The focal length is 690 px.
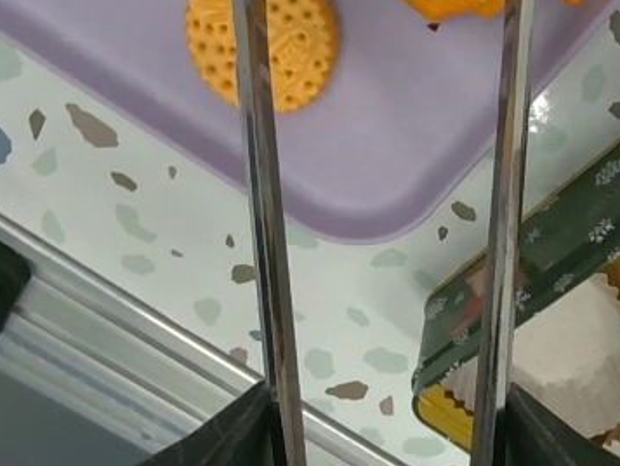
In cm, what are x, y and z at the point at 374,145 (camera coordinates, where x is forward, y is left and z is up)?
(23.8, -2.2, 3.0)

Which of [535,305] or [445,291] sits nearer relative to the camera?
[535,305]

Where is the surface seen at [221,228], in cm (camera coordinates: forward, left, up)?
(27.7, 3.4, 0.1)

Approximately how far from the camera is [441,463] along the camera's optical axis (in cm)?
32.6

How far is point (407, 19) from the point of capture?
213mm

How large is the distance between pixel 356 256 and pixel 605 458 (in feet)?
0.593

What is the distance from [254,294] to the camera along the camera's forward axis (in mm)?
293

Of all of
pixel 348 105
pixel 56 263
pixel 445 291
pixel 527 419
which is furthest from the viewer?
pixel 56 263

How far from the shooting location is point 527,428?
0.346ft

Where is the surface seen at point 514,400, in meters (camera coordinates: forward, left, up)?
(0.121, -0.038, -0.031)

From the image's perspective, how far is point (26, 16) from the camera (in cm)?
24.2

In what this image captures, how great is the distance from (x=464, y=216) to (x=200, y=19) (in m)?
0.110

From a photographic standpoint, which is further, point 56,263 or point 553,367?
point 56,263

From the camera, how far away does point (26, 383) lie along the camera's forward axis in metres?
0.354

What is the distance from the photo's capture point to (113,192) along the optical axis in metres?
0.279

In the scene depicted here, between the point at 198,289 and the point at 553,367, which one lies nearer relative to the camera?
the point at 553,367

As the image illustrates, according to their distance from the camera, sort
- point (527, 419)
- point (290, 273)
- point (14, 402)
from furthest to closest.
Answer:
point (14, 402)
point (290, 273)
point (527, 419)

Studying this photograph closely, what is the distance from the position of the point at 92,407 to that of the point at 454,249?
0.208 meters

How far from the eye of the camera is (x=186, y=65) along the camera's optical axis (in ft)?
0.784

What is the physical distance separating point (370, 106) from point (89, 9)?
95 millimetres

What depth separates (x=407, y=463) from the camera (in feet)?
1.088

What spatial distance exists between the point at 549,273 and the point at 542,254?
0.041ft

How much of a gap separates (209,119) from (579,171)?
0.128 meters
